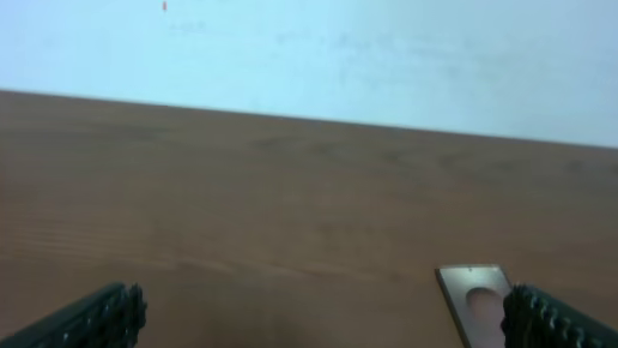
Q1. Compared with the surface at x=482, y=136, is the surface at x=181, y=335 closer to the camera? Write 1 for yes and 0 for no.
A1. 1

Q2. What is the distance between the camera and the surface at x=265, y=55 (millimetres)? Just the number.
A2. 630

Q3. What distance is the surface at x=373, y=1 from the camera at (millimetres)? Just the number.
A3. 582

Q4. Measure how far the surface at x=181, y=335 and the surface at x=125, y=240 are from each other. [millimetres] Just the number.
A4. 137

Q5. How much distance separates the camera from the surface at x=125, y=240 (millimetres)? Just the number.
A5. 427

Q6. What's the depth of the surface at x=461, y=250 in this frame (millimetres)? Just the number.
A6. 464

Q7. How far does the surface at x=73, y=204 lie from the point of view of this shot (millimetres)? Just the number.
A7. 464

